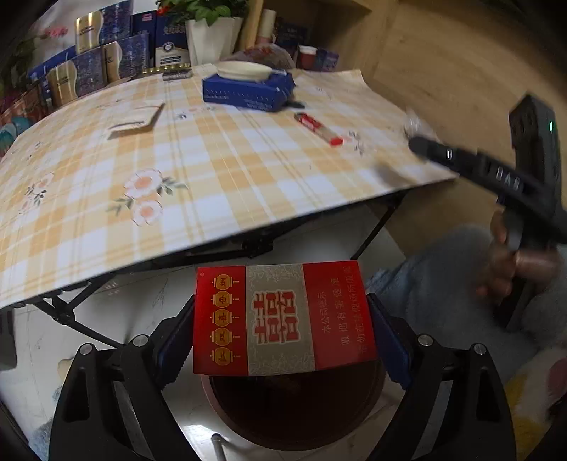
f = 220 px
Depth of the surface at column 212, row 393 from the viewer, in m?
approx. 0.201 m

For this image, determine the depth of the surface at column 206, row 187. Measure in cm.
approx. 17.7 cm

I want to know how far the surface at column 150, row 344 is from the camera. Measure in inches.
approx. 2.6 in

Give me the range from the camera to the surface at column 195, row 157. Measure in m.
approx. 0.198 m

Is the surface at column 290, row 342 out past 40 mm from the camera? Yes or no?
yes

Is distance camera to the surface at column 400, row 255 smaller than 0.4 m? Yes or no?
no

